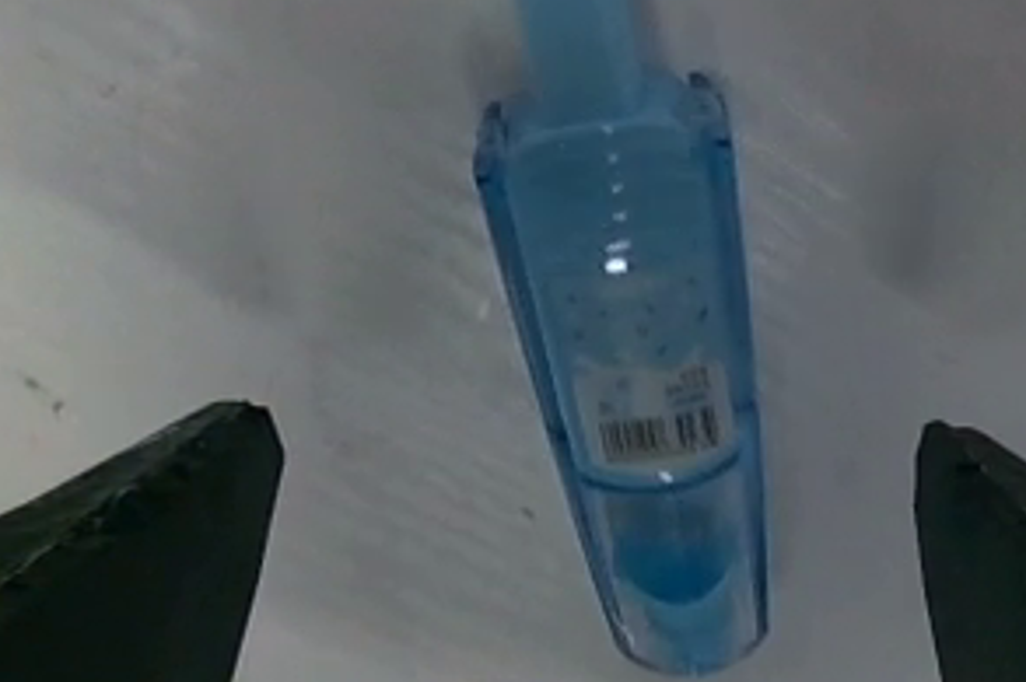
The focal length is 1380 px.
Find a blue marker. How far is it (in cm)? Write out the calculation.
Pixel: (607, 166)
Edges: (494, 244), (738, 218)
Apparent size = √((738 − 494)² + (244 − 218)²) = 245 px
Physical size ≈ 2.6 cm
Distance from the camera = focal length × physical size / apparent size = 1380 × 2.6 / 245 = 14.6 cm
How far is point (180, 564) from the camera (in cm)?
12.1
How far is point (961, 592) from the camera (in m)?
0.126
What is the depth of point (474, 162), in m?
0.142
